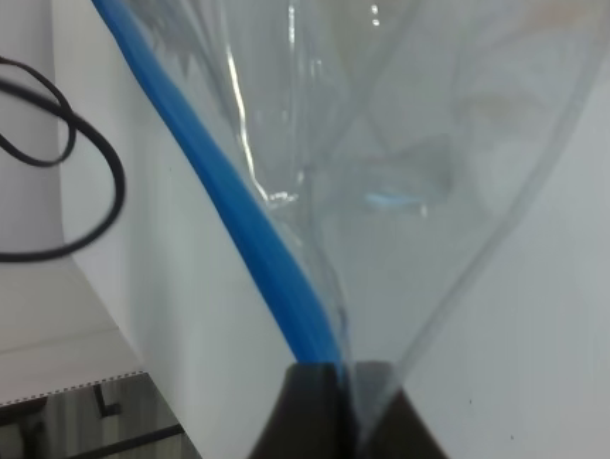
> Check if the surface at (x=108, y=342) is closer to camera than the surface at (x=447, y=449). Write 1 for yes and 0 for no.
0
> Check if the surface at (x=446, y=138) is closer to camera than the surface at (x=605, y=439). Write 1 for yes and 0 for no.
0
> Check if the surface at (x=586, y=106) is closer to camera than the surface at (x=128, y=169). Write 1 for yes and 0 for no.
1
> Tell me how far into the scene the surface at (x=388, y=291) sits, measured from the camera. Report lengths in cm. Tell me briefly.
The camera is separated from the surface at (x=388, y=291) by 31.3 centimeters.
